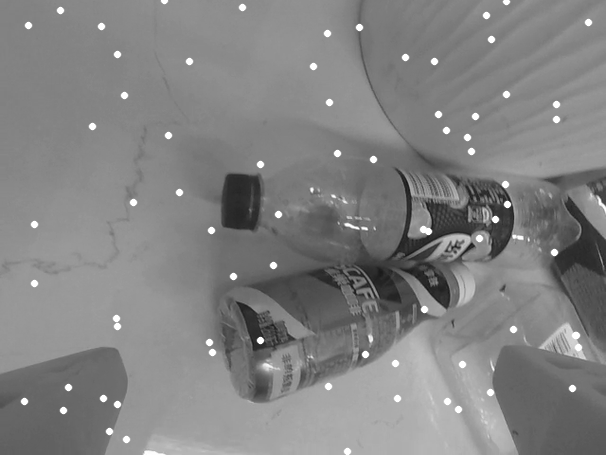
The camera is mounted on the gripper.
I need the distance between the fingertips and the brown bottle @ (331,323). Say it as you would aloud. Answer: nine centimetres
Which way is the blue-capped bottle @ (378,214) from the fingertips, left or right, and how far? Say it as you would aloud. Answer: four centimetres to the right
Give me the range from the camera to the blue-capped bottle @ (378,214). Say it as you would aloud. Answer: twenty-one centimetres
